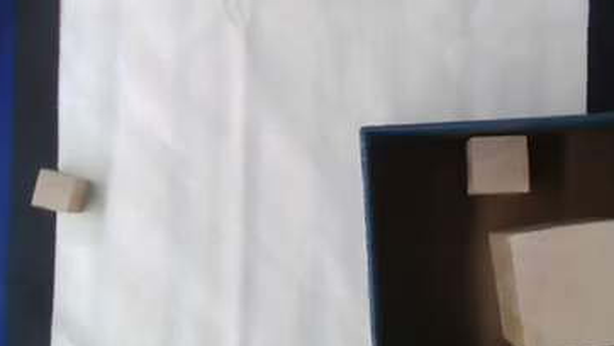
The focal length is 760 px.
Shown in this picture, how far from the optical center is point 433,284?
417 mm

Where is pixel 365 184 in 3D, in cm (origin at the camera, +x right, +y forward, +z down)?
(2.7, 35.7, 0.5)

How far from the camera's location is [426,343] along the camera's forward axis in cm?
41.6

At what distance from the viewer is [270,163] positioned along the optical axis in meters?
0.433

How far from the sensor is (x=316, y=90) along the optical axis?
433 millimetres

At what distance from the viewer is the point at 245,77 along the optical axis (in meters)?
0.436

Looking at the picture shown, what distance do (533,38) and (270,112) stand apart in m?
0.154

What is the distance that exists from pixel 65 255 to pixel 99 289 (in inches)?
1.04

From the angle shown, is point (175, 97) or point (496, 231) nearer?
point (496, 231)

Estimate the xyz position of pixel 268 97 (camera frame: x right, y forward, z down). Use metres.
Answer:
(-0.021, 0.435, -0.042)

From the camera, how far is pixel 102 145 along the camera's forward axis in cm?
44.1

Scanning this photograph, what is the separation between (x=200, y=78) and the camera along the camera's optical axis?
43.8cm

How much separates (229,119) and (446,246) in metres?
0.140

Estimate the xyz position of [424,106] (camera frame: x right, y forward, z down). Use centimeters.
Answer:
(6.6, 42.7, -3.8)

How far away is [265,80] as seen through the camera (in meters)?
0.435

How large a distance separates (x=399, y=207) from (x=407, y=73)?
76mm

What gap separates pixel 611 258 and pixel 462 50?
145mm

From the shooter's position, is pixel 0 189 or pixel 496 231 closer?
pixel 496 231

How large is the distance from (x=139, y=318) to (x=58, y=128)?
11.4 centimetres

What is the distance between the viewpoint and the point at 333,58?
17.04 inches
